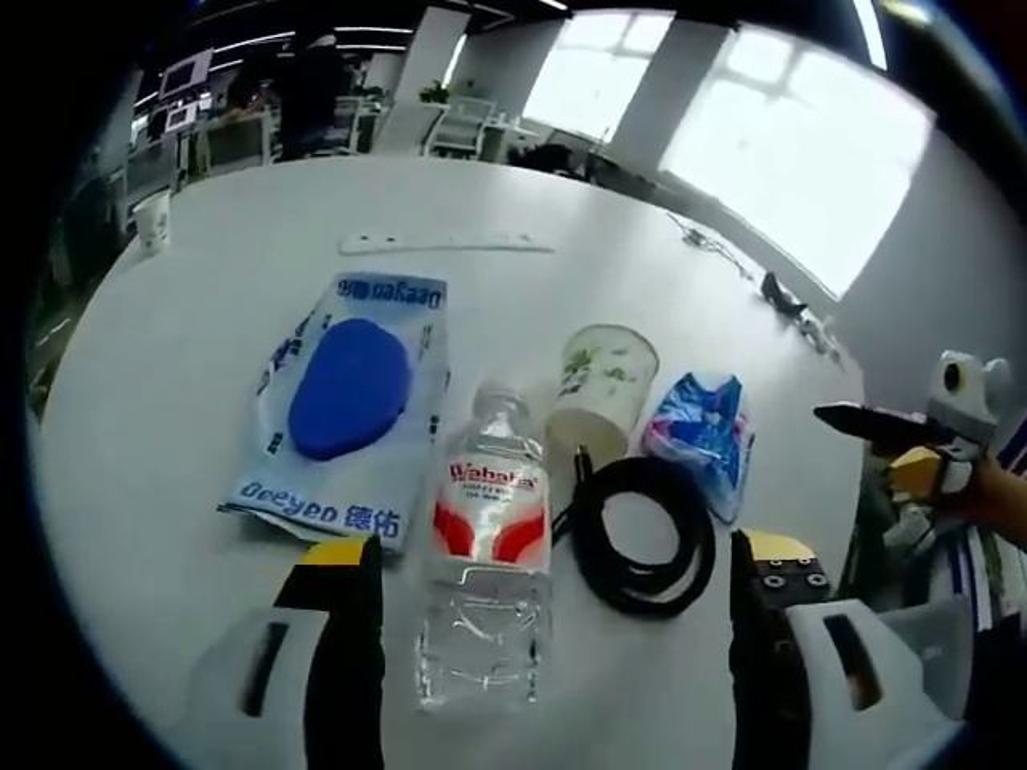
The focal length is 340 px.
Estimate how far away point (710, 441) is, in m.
0.26
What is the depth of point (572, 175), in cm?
225.8
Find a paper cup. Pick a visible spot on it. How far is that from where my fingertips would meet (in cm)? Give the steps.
Where the fingertips would meet: pixel (538, 525), depth ≈ 12.4 cm
Paper cup: pixel (612, 361), depth ≈ 21.4 cm
Forward = object depth - fingertip depth = 21.4 - 12.4 = 9.0 cm
Right of the fingertips ≈ 4.5 cm
Down from the fingertips ≈ -7.2 cm
Straight-line distance = √(forward² + right² + down²) = √(9.0² + 4.5² + (-7.2)²) = 12.4 cm
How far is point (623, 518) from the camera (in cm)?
20.8
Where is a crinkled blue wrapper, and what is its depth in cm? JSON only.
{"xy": [700, 432], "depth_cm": 26.6}
